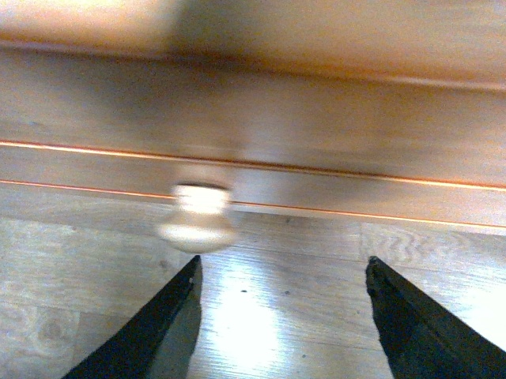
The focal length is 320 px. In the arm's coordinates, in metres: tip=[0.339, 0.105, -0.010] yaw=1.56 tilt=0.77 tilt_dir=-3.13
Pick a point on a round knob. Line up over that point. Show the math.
Round knob: pixel (198, 219)
Where the gripper would land: (263, 269)
Gap right in the picture: about -0.024 m
Gap up in the picture: about 0.013 m
Picture right, in the arm's axes = (cos(yaw), sin(yaw)) = (cos(1.56), sin(1.56)) = (0.011, 1.000)
Picture up, in the arm's axes = (-sin(yaw), cos(yaw)) = (-1.000, 0.011)
Move = gap right * picture right + gap up * picture up = -0.024 * (0.011, 1.000) + 0.013 * (-1.000, 0.011) = (-0.013, -0.024) m
Target = tip + move = (0.339, 0.105) + (-0.013, -0.024) = (0.326, 0.081) m
Length of the move = sqrt((-0.013)^2 + (-0.024)^2) = 0.027 m
Lined up to begin with (within 0.02 m)? 0.027 >= 0.02, so no
